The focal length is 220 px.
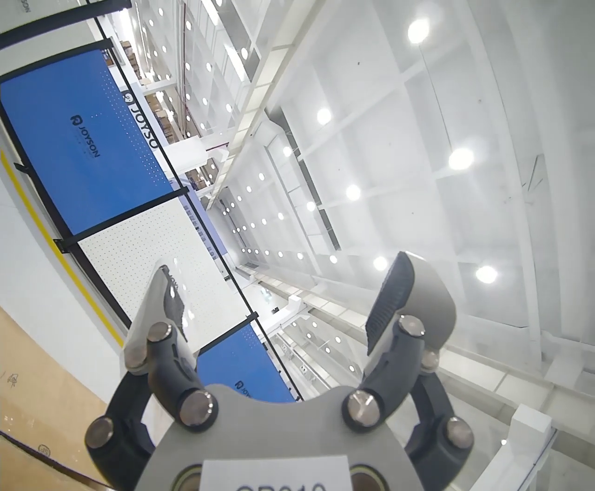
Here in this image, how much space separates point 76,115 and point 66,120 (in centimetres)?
9.0

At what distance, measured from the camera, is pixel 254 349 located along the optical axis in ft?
7.971

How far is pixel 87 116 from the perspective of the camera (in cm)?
179.8

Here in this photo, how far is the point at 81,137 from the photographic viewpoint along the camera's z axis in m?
1.797

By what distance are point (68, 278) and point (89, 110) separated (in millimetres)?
1439

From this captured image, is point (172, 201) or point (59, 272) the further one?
point (172, 201)

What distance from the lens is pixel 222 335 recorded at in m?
2.316

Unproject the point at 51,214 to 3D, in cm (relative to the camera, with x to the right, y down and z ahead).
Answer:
(-199.5, -28.2, 175.6)

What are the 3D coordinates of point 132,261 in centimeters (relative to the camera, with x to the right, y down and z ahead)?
(-143.3, 12.4, 200.0)

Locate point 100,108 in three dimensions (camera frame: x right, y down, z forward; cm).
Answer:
(-167.2, -122.3, 183.2)

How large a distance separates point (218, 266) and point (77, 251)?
1.178 meters

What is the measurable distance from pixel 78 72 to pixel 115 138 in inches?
25.38

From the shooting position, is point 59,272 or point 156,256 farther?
point 156,256

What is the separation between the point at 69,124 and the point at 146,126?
601mm

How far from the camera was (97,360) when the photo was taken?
1542mm

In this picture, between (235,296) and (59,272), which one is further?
(235,296)

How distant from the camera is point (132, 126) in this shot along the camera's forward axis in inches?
76.60

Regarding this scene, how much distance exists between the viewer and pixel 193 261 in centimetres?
220.0

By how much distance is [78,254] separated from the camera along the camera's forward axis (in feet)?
6.037

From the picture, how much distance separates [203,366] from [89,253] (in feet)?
4.854

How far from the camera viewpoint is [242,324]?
93.58 inches
